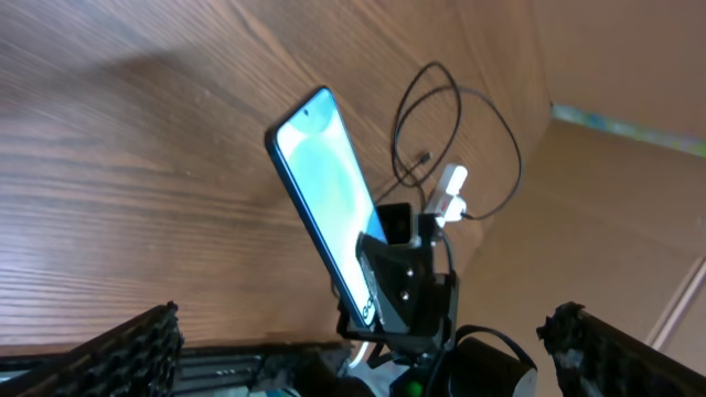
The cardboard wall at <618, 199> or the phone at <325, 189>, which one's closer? phone
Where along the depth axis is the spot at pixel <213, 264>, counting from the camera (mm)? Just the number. 417
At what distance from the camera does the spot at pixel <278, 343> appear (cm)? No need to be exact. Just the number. 57
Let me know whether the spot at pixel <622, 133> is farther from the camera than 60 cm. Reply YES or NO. YES
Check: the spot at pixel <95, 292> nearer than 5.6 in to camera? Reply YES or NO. NO
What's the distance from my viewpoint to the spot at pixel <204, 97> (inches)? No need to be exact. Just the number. 13
